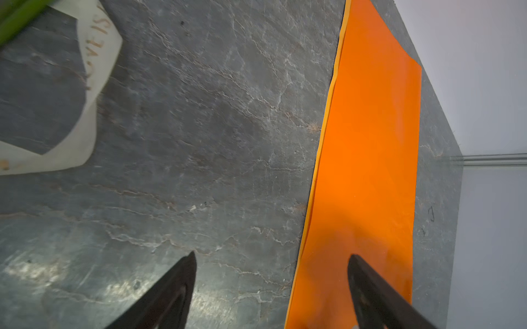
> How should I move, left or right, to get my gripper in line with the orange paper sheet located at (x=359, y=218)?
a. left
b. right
b.
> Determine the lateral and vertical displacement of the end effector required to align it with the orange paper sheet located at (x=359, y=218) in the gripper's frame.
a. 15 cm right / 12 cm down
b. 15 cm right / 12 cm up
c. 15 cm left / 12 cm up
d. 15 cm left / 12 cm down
a.
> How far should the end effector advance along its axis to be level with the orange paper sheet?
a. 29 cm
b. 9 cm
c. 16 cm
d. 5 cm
c.
